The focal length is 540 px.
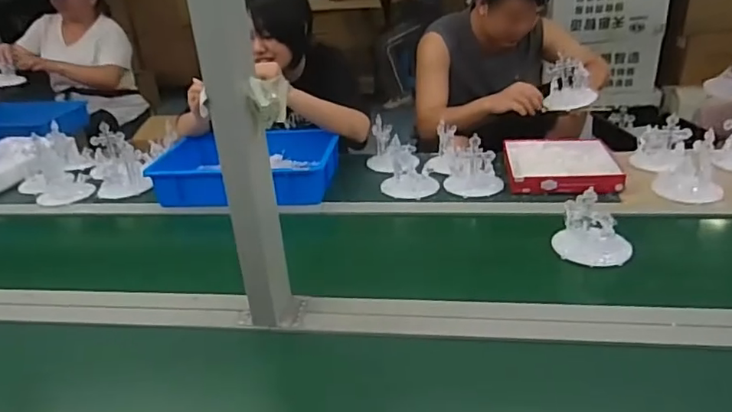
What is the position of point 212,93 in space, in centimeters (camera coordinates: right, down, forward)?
(-19.3, -14.2, 68.0)

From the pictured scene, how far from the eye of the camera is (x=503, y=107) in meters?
1.39

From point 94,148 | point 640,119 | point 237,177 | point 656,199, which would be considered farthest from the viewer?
point 640,119

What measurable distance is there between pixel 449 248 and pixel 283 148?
0.51 m

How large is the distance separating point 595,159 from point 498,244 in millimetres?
297

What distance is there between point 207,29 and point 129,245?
3.068ft

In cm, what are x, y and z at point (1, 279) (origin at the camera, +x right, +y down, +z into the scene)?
(-93.9, 18.8, 139.1)

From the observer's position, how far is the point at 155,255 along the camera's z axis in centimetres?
144.0

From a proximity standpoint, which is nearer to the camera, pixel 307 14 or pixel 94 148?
pixel 307 14

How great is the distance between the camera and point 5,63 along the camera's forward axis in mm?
1999

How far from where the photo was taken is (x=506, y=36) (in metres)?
1.46

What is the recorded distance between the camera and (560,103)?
4.665 ft

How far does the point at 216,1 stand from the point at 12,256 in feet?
3.67

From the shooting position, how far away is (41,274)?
56.41 inches

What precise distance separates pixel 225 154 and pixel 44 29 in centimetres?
201.4

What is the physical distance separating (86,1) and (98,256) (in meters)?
1.28

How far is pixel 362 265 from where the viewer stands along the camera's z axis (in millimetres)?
1292

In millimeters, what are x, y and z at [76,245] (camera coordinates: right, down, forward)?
(-766, 104, 1429)

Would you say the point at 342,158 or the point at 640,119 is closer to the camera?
the point at 342,158

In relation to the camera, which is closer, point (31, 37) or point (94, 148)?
point (94, 148)

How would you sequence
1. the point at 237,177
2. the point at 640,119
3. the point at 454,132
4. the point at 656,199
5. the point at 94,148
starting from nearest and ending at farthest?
the point at 237,177
the point at 656,199
the point at 454,132
the point at 94,148
the point at 640,119

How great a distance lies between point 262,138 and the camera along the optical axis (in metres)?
0.75

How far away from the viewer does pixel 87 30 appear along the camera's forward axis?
7.380 feet
